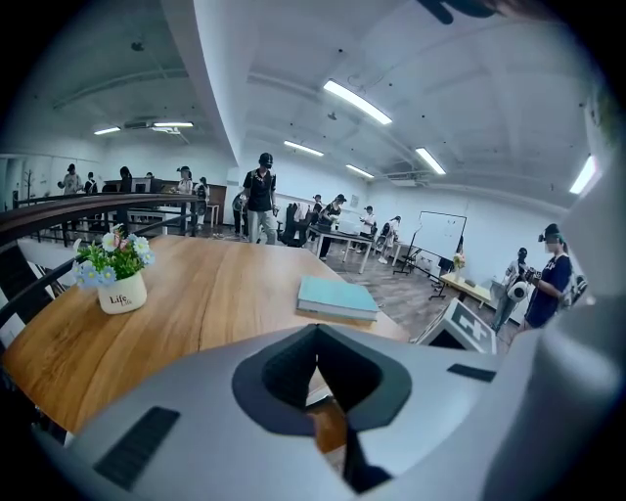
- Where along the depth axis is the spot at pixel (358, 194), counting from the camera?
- It's 232.3 in away.
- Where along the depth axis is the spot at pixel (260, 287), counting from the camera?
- It's 18.2 in away.
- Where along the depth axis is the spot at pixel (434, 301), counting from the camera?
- It's 88.5 in away.
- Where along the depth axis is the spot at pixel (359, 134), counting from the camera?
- It's 128.7 in away.
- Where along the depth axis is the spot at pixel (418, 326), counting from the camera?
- It's 60.6 in away.
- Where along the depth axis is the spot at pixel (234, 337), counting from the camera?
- It's 10.0 in away.
